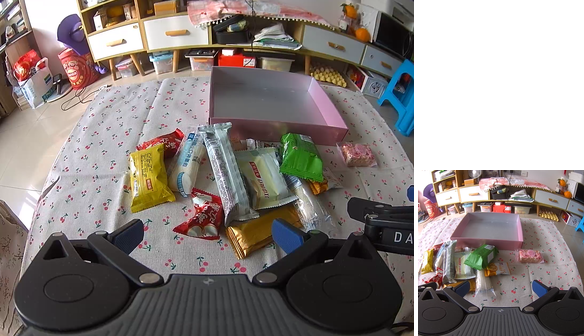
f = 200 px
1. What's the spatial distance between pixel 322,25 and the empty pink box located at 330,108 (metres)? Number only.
0.895
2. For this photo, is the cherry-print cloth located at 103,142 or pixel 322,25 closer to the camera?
cherry-print cloth located at 103,142
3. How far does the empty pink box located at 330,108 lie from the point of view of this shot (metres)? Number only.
0.326
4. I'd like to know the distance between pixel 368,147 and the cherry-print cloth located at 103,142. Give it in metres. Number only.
0.495
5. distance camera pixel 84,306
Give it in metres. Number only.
0.038
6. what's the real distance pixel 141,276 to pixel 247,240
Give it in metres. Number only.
0.168
